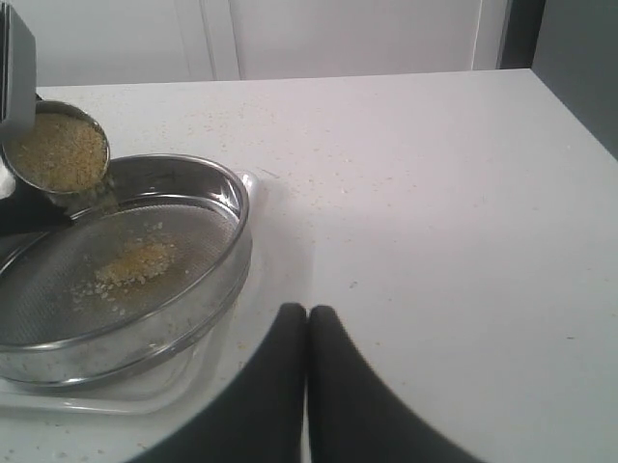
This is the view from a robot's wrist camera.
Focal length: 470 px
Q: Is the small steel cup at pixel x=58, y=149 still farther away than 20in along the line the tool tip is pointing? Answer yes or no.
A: no
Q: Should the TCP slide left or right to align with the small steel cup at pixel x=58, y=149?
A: left
